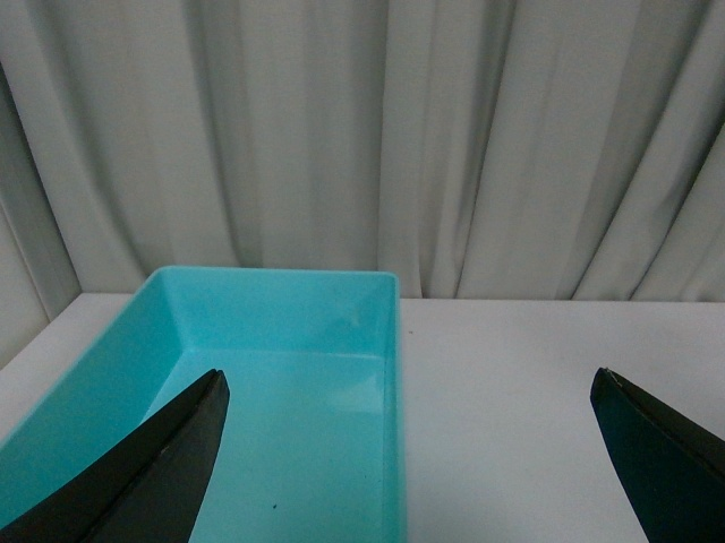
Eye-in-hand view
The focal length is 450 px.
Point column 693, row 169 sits 0.50 metres from the camera.
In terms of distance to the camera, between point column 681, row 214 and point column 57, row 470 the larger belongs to point column 681, row 214.
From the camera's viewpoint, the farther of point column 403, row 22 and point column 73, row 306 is point column 73, row 306.
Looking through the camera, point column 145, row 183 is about 0.51 metres away.
